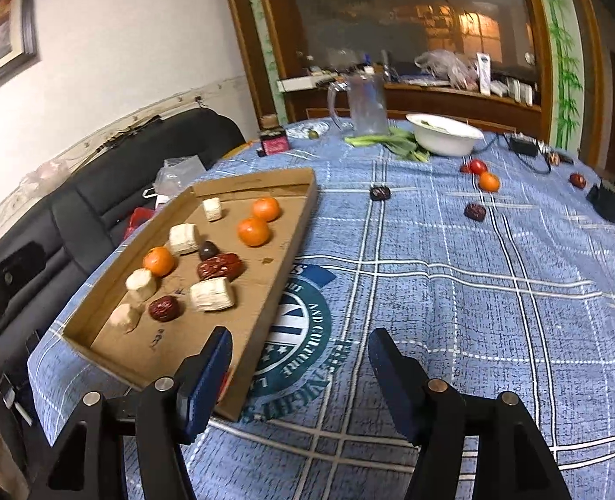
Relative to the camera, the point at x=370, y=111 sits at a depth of 47.5 centimetres.
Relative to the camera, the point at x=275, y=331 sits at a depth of 19.6 centimetres.
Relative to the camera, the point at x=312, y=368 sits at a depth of 16.4 centimetres.
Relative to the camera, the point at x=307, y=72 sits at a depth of 121.6 centimetres.
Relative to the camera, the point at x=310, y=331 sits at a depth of 19.0 centimetres.
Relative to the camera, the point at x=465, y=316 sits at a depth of 17.2 centimetres.
